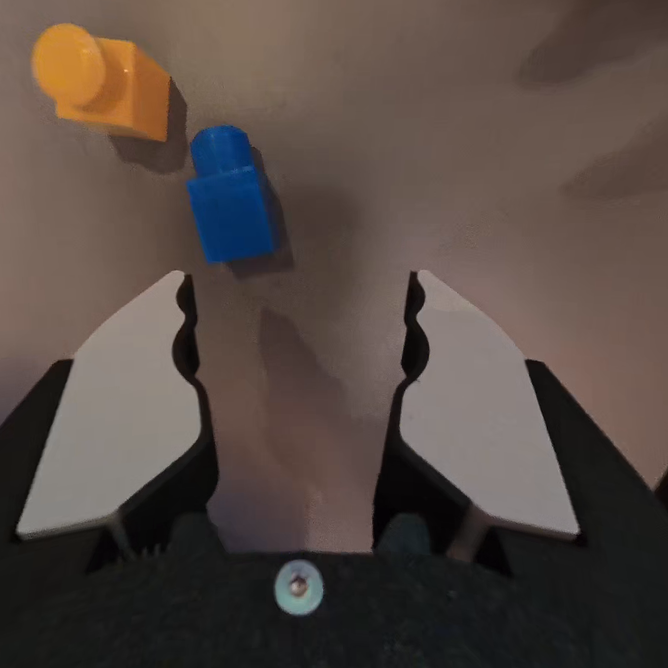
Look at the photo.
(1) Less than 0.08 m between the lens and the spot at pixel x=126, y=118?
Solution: No.
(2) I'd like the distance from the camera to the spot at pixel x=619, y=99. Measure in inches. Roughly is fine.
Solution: 8
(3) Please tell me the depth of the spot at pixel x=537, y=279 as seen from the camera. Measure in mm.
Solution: 215
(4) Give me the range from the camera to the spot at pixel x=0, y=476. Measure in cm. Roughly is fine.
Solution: 6
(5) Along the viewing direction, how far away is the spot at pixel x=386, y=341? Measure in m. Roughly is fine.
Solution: 0.22
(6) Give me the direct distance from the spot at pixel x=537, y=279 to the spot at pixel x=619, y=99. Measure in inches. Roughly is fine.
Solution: 3
